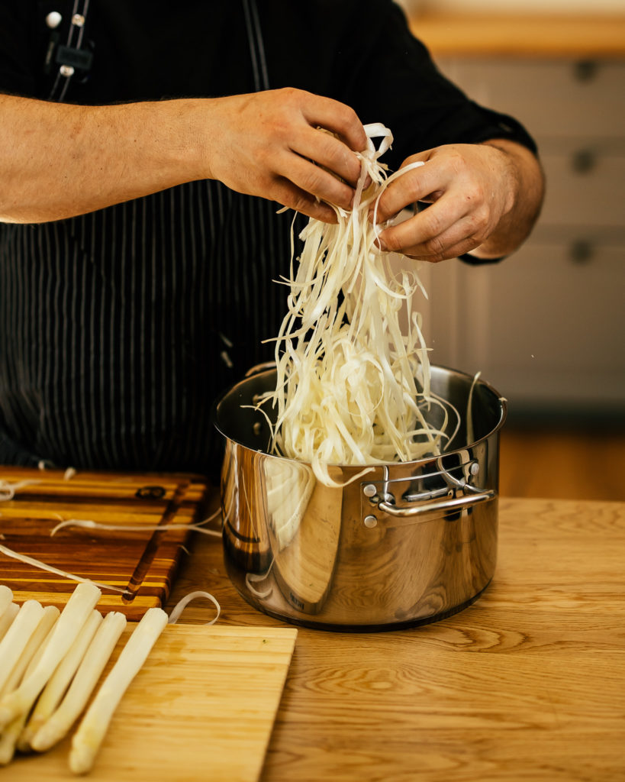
Estimate depth: the white asparagus spear at (115, 689). Tell me briefly. Maybe 89.1 centimeters.
dist the stainless steel pot at (362, 519) to the white asparagus spear at (115, 689)? Tell me briefly. Straight line: 23.0 centimeters.
Would you say the stainless steel pot at (362, 519) is behind the spot at pixel (119, 370), depth-wise, from the camera's view? Reply YES or NO. NO
Verify: the spot at pixel (256, 72) has smaller depth from the camera than the spot at pixel (199, 660). Reply YES or NO. NO
Tell me the distance between the camera and the spot at pixel (243, 254). Tell me briefly. 132.5 centimeters, roughly.
Please compute the straight-line distance between the spot at pixel (199, 660) and the spot at pixel (119, 370). Tell me briefly. It's about 46.4 centimeters.
Distance from the spot at pixel (243, 254) to the spot at pixel (256, 72)? Tell me briefly. 20.1 centimeters
